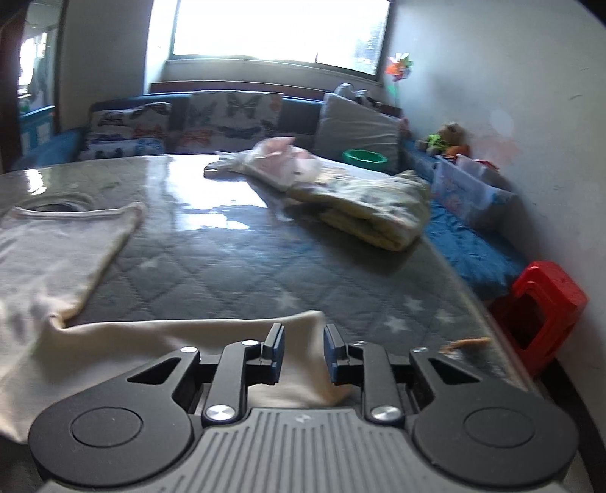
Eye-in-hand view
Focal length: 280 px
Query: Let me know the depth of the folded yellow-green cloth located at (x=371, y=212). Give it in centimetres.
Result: 35.1 cm
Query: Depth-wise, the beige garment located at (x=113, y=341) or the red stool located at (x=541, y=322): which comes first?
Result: The beige garment
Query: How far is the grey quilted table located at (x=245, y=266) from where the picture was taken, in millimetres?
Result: 288 mm
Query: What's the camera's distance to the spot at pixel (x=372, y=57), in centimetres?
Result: 239.8 cm
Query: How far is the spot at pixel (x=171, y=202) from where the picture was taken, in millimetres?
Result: 374 mm
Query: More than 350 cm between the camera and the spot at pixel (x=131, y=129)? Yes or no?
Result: No
